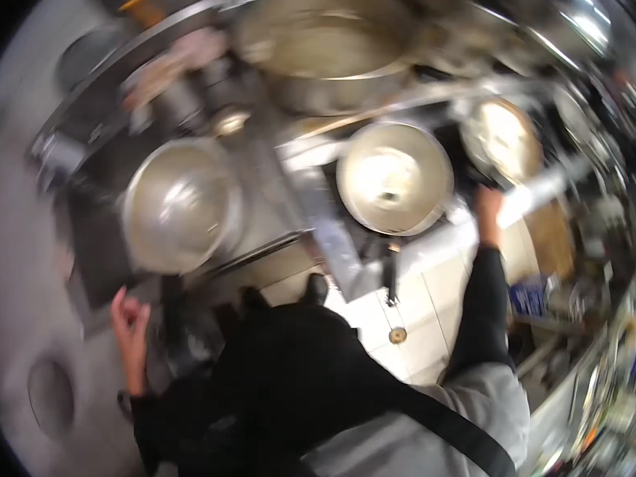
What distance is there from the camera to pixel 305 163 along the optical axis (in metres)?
0.701

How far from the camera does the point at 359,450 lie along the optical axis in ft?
0.467

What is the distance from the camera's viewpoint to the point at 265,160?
1.888 ft

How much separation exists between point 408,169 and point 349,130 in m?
0.193

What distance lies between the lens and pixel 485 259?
1.415ft

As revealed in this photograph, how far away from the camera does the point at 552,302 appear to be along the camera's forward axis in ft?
3.225

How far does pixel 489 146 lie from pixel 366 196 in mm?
404

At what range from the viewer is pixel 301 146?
692mm

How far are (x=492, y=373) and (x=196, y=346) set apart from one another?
122.4 cm

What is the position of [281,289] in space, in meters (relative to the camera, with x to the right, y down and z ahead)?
(-0.221, 0.301, 1.475)

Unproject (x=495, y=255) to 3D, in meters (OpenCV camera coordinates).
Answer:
(0.356, 0.033, 0.414)

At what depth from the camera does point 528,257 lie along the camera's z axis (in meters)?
1.365

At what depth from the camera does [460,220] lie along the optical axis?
2.174 ft

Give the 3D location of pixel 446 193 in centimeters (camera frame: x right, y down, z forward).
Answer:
(33.2, -11.9, 58.6)

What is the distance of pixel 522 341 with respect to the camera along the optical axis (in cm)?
118.8

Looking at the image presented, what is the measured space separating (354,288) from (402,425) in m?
0.503
